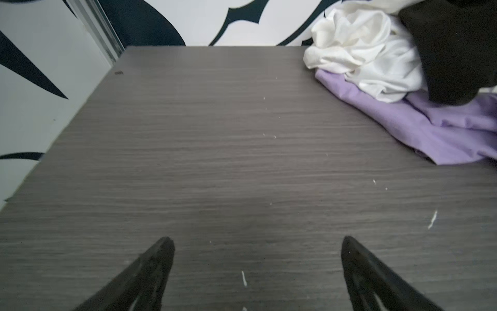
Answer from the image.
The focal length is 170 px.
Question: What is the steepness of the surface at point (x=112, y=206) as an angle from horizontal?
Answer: Roughly 0°

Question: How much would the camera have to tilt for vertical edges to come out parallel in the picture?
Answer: Roughly 55°

